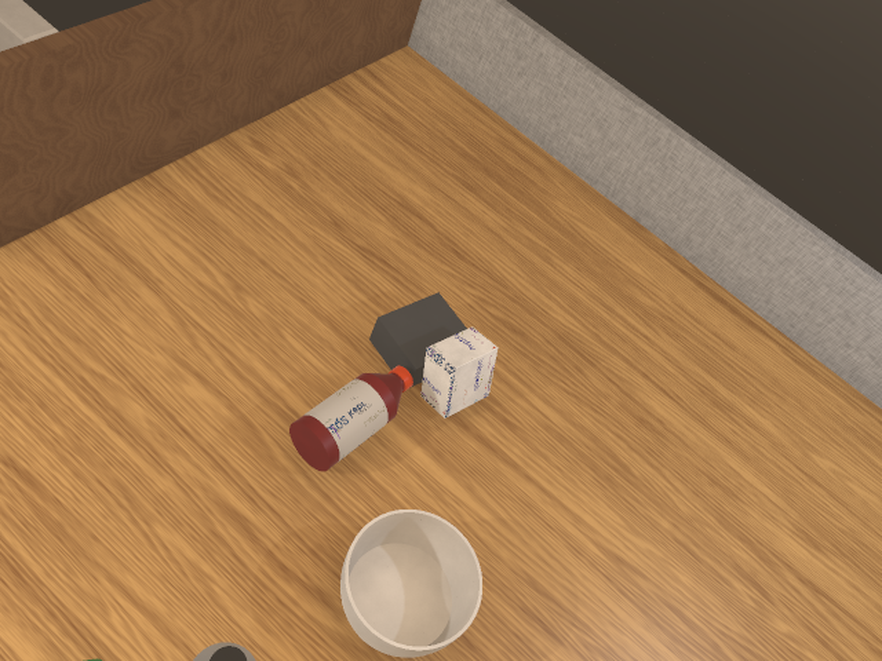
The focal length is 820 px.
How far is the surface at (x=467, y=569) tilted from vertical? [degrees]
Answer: 5 degrees
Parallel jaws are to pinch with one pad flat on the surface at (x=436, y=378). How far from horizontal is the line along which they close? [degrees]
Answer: 0 degrees
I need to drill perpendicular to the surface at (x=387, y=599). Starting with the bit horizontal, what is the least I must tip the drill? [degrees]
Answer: 90 degrees
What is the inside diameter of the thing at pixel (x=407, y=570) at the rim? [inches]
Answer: 5.3 in
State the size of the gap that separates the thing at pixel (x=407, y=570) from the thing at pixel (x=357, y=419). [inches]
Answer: 3.2 in
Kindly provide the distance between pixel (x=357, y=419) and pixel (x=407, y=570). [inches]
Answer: 6.7 in
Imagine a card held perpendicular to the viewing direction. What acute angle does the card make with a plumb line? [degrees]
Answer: 50 degrees
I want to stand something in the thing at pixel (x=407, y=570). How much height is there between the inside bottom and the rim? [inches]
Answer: 2.4 in
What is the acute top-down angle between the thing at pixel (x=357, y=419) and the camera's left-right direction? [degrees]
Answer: 47 degrees
